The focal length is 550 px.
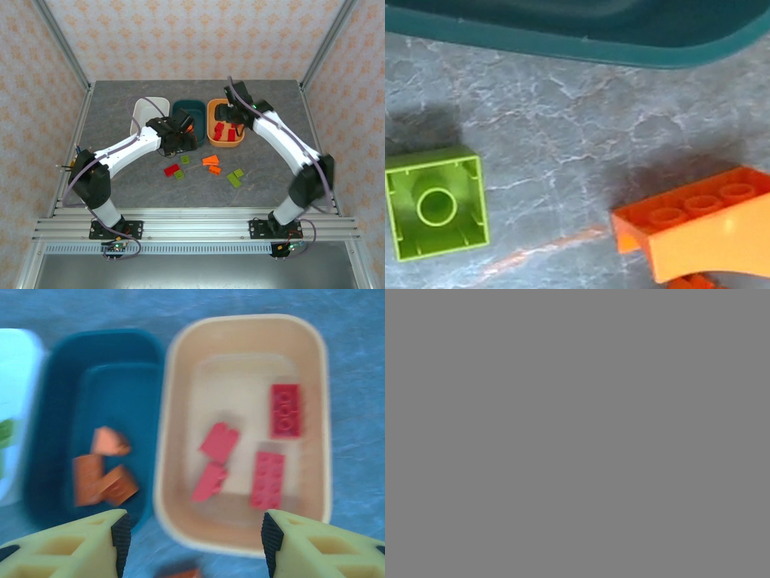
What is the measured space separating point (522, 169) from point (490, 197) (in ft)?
0.05

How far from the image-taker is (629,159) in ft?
0.74

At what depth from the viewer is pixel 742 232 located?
8.31 inches

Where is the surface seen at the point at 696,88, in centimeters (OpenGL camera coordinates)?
(4.7, 2.2, -23.0)

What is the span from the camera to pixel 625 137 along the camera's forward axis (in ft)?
0.73

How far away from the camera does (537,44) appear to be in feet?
0.43

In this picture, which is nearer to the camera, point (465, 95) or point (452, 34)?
point (452, 34)

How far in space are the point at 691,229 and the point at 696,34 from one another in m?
0.07

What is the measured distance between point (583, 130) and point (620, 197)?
1.28 inches

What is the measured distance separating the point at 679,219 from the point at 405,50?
0.12 metres

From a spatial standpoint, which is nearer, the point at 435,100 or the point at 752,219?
the point at 435,100

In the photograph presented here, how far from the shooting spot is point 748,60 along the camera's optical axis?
0.24 meters

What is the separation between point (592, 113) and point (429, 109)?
0.206 ft

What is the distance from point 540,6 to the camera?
196 millimetres

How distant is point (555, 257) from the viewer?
220mm

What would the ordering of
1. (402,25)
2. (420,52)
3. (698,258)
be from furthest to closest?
1. (698,258)
2. (420,52)
3. (402,25)

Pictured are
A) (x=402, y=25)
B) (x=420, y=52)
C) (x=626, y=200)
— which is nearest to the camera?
(x=402, y=25)

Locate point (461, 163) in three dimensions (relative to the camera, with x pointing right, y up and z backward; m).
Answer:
(-0.039, -0.007, -0.181)

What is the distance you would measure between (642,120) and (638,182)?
0.03 m

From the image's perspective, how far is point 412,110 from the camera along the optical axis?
0.19 m

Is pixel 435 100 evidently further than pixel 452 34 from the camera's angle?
Yes

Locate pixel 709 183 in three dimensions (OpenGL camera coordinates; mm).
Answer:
(53, -16, -234)

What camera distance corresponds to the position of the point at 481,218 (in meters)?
0.18
